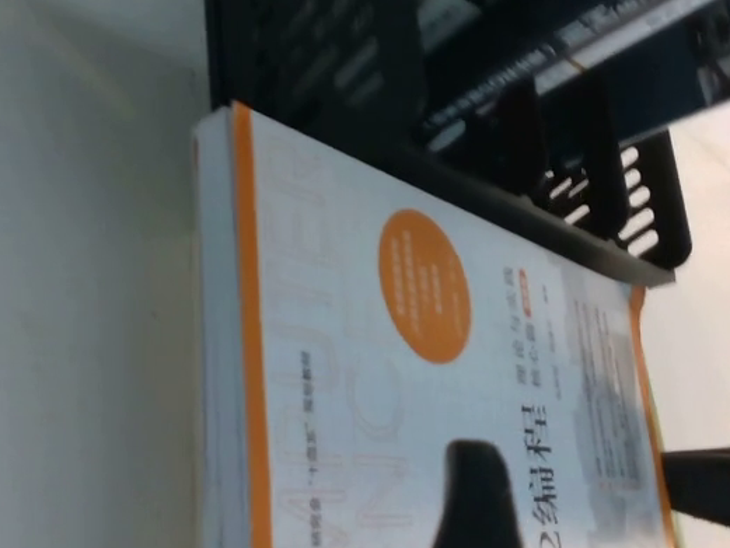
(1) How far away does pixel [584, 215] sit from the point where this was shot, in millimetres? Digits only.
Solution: 468
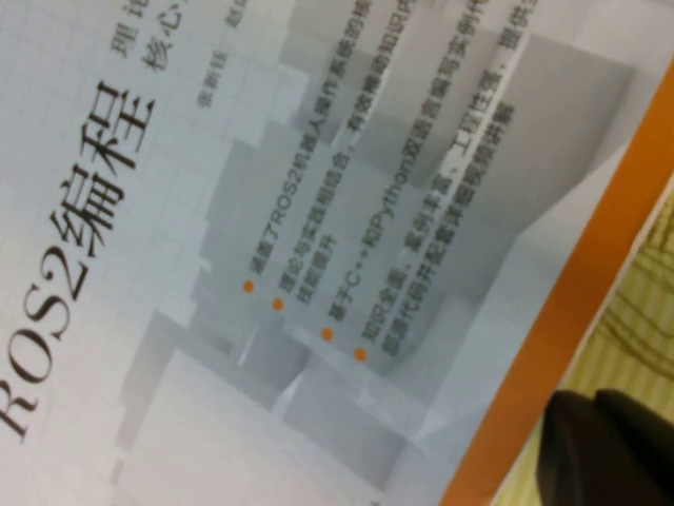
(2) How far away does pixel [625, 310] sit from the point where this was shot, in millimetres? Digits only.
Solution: 130
